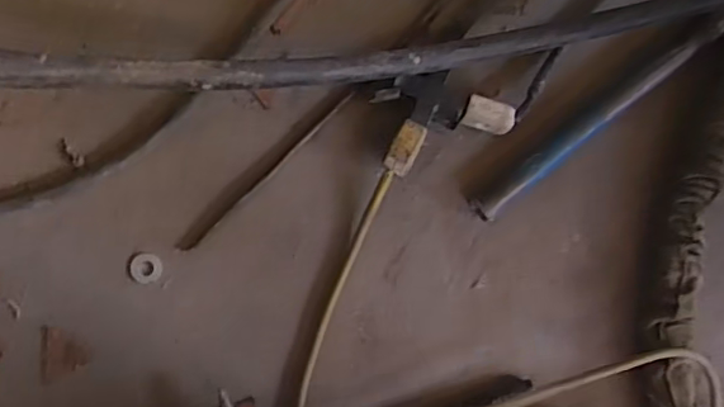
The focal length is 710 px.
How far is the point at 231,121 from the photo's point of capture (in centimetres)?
56.3

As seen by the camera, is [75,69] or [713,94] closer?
[75,69]

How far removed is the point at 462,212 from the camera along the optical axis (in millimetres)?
587

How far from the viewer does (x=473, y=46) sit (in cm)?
55.2

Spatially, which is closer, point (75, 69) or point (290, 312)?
point (75, 69)

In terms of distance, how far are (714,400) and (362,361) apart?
12.92 inches

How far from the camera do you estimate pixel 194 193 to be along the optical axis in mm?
557

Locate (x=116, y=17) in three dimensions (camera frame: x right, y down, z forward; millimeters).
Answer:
(-193, -146, 560)

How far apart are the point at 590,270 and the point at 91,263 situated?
16.00 inches

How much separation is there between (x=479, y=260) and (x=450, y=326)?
60 mm

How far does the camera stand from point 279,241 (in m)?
0.57

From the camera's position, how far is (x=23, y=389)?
21.34 inches

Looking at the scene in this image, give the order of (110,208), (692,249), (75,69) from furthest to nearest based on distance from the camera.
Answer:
1. (692,249)
2. (110,208)
3. (75,69)

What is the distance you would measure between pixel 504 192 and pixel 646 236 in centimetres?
12.6

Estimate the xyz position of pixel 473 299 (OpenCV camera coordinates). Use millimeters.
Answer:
(93, 81, 589)

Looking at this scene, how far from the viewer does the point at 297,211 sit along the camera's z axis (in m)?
0.57

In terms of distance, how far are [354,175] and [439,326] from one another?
143 millimetres

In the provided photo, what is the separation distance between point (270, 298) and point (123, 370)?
0.12 metres

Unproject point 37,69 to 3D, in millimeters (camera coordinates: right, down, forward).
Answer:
(-170, -70, 374)

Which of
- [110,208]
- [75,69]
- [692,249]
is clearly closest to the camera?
[75,69]

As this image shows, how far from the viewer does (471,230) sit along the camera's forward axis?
0.59m

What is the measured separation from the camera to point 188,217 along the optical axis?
55.7 centimetres
